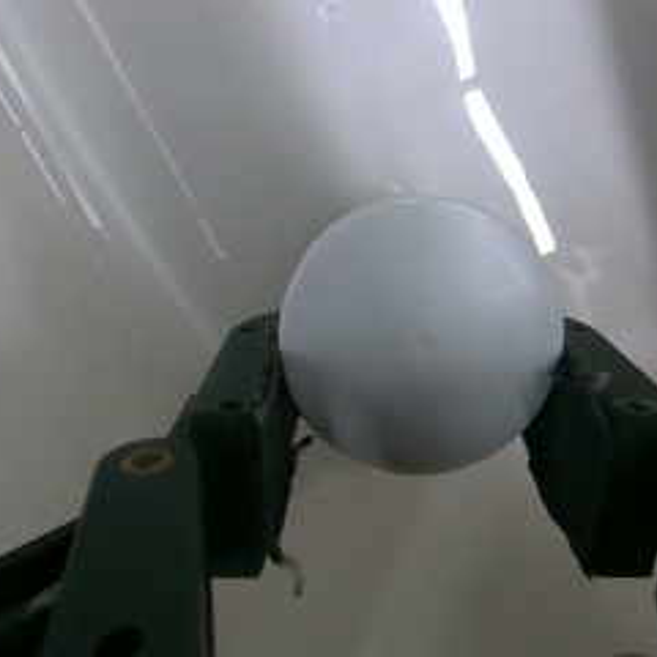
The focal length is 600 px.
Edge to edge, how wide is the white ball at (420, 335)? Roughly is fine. 4 centimeters.
